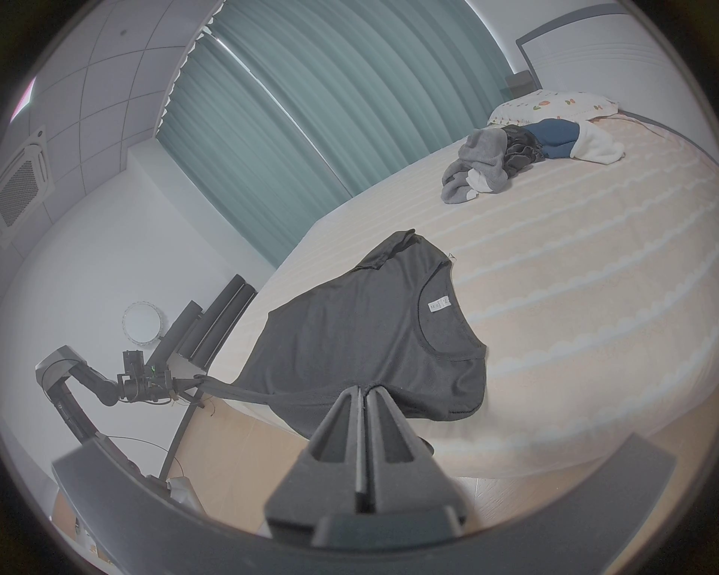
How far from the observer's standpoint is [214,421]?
4.062 ft

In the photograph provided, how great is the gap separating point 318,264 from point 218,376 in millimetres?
597

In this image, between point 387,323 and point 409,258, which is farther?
point 409,258

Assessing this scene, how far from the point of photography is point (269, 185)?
1822 mm

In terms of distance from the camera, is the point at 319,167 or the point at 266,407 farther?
the point at 319,167

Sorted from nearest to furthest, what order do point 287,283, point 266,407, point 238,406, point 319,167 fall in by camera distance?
1. point 266,407
2. point 238,406
3. point 287,283
4. point 319,167

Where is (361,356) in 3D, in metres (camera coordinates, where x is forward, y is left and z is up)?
(0.294, -0.003, -0.107)

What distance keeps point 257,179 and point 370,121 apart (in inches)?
52.13

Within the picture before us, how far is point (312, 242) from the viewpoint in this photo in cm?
114.4

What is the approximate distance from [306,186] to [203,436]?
2539 millimetres

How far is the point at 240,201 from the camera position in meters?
2.027

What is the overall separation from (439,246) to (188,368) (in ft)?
8.773

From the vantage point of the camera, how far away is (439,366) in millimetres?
209

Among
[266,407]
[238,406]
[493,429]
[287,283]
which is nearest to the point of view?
[493,429]

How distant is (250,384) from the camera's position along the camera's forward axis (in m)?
0.426

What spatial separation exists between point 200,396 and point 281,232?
2259 mm

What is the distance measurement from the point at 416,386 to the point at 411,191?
0.740 meters

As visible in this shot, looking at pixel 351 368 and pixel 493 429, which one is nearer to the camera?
pixel 493 429

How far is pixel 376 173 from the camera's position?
5.009 feet

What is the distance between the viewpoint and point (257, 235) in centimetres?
237.8

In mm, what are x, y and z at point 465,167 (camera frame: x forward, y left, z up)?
(462, -307, 347)

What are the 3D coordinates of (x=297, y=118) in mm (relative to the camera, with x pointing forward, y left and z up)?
(1289, 528, 1449)

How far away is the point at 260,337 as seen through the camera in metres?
0.605
